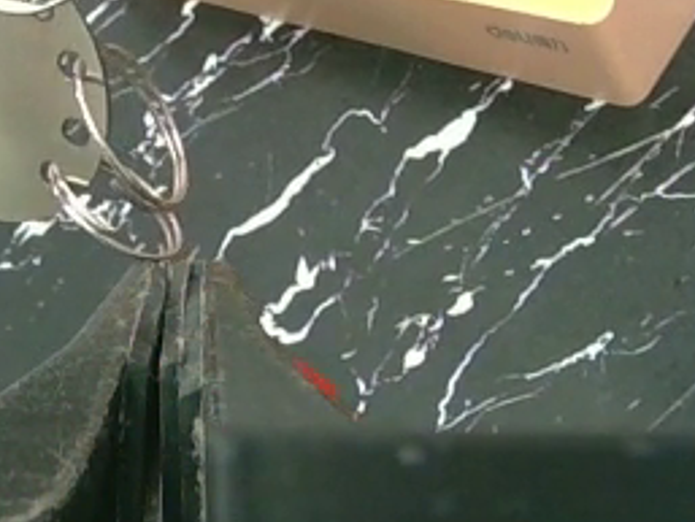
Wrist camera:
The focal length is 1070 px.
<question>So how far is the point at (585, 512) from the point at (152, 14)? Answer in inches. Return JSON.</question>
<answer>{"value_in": 19.7}</answer>
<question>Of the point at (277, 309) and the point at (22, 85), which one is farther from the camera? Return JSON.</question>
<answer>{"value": "point at (277, 309)"}</answer>
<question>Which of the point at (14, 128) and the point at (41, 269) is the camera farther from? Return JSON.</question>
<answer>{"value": "point at (41, 269)"}</answer>
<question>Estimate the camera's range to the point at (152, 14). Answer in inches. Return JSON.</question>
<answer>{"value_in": 20.0}</answer>
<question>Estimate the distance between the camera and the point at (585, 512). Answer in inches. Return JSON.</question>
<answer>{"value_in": 1.3}</answer>
